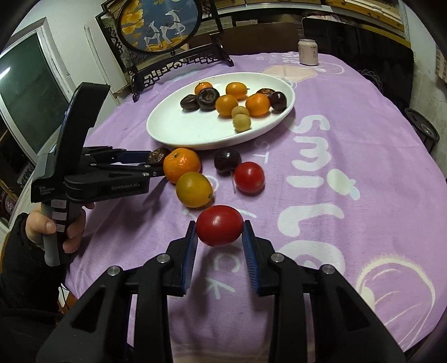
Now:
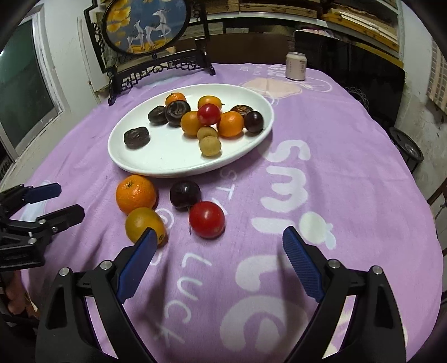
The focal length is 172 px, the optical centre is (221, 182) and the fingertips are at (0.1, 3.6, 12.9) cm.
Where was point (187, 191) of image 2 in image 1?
[229, 156]
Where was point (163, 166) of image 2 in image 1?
[204, 140]
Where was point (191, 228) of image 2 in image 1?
[235, 188]
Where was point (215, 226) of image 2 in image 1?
[258, 181]
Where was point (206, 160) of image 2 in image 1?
[241, 133]
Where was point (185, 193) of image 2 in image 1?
[228, 158]
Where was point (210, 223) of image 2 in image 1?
[253, 178]
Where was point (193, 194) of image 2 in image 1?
[235, 159]
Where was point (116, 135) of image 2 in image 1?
[153, 120]
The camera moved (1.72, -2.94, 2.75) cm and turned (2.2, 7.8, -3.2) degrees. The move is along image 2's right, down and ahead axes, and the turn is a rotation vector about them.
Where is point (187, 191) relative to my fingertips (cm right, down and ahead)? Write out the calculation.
Match in image 1: (229, 156)
Lens distortion: small
Corrected for the turn = (229, 156) rotated by (-2.2, -7.8, 3.2) degrees = (207, 163)
Parallax in y = 163 - 191 = -28 px
Pixels from centre = 163 - 182 = -19 px
Depth = (focal length · move down - pixels from centre · move ahead) / parallax = (172 · (-2.94) - (-19) · 2.75) / (-28) = (-505.68 - (-52.25)) / (-28) = -453.43 / (-28) = 16.2 cm
Right of the camera = (x - centre x) · depth / focal length = (187 - 221) · 16.2 / 172 = -3.2 cm
Down from the camera = (y - centre y) · depth / focal length = (191 - 182) · 16.2 / 172 = 0.8 cm
From the fingertips = (right, down, depth) - fingertips = (-3.2, 0.8, 16.2) - (0.1, 3.6, 12.9) = (-3.3, -2.8, 3.3) cm
Would the fingertips close on that exact spot? no
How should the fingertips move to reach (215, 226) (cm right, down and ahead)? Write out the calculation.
Match in image 1: (258, 181)
Lens distortion: small
Corrected for the turn = (258, 181) rotated by (-2.2, -7.8, 3.2) degrees = (234, 189)
Parallax in y = 189 - 226 = -37 px
Pixels from centre = 189 - 182 = 7 px
Depth = (focal length · move down - pixels from centre · move ahead) / parallax = (172 · (-2.94) - 7 · 2.75) / (-37) = (-505.68 - 19.25) / (-37) = -524.93 / (-37) = 14.2 cm
Right of the camera ≈ -0.5 cm
Down from the camera ≈ 3.8 cm
From the fingertips = (right, down, depth) - fingertips = (-0.5, 3.8, 14.2) - (0.1, 3.6, 12.9) = (-0.6, 0.2, 1.3) cm
Would the fingertips close on that exact spot? maybe
